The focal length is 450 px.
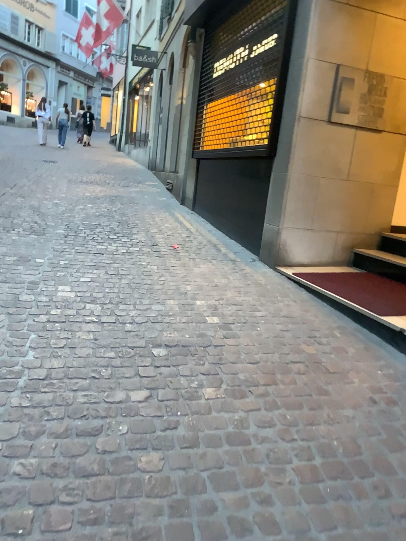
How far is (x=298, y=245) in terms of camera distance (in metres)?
4.38

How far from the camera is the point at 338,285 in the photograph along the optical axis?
145 inches

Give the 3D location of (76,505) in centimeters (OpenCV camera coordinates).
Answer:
(-39, 75, 140)

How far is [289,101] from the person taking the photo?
423 cm

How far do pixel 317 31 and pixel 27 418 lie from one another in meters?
3.85

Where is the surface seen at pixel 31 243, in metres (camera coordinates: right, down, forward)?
(-1.59, -0.20, 4.17)

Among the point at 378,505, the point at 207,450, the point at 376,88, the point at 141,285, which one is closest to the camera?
the point at 378,505

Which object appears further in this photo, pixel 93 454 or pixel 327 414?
pixel 327 414

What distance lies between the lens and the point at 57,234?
15.0 ft

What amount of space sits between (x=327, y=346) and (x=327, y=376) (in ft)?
1.23

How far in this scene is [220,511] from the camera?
1.43m

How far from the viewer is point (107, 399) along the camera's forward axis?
1.95 metres

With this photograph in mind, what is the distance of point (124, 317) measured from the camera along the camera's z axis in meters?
2.81

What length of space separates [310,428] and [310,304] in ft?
5.20

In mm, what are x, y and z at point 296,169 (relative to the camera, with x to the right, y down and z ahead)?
(886, -902, 4227)

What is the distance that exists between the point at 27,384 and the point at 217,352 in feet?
3.27

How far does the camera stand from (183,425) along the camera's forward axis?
184 cm

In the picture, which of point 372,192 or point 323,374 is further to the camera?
point 372,192

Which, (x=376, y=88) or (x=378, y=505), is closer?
(x=378, y=505)

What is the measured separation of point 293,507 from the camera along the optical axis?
149 cm

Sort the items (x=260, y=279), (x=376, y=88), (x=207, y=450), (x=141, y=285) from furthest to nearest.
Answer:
(x=376, y=88)
(x=260, y=279)
(x=141, y=285)
(x=207, y=450)

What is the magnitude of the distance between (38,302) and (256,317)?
1437mm

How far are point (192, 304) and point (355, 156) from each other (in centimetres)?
235
